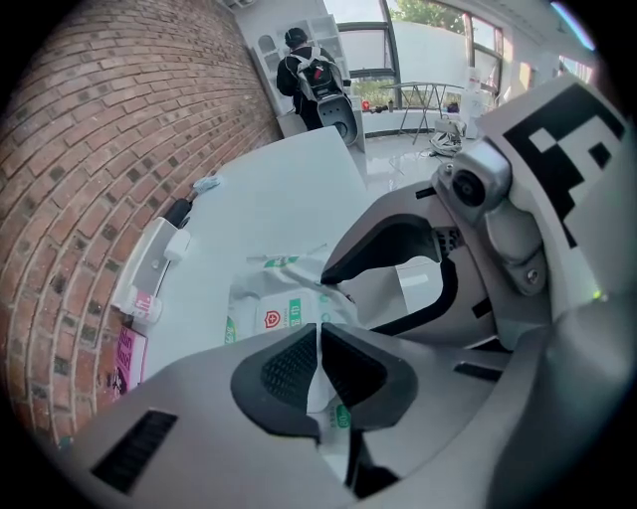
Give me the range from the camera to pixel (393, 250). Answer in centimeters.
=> 11.9cm.
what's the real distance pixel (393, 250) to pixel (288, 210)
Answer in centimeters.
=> 20.3cm.
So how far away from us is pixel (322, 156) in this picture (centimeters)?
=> 37.3cm.
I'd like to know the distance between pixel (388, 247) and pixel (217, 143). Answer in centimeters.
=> 102.4cm.
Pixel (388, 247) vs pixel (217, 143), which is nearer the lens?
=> Pixel (388, 247).
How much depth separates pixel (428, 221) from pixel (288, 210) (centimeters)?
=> 18.9cm.
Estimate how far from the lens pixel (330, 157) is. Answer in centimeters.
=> 35.8cm.
